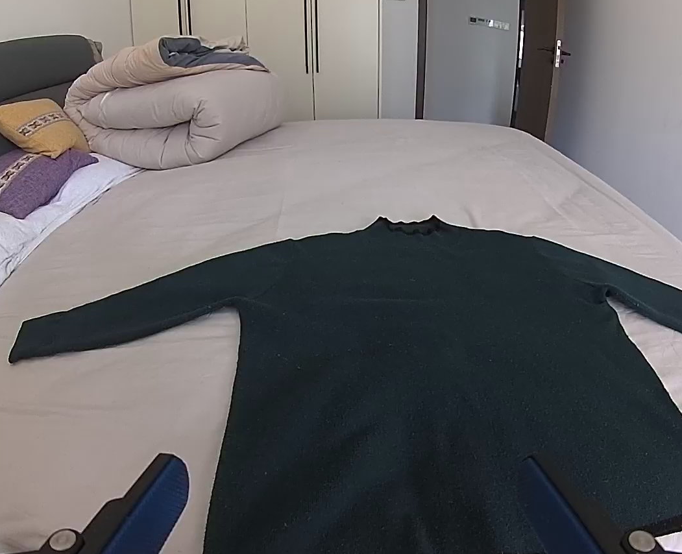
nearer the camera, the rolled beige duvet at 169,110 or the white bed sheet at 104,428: The white bed sheet.
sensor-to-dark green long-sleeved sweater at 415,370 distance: 35.5 cm.
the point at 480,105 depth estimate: 341.1 cm.
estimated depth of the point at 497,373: 34.9 cm.
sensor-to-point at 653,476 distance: 23.1 cm.
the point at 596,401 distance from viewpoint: 31.1 cm.
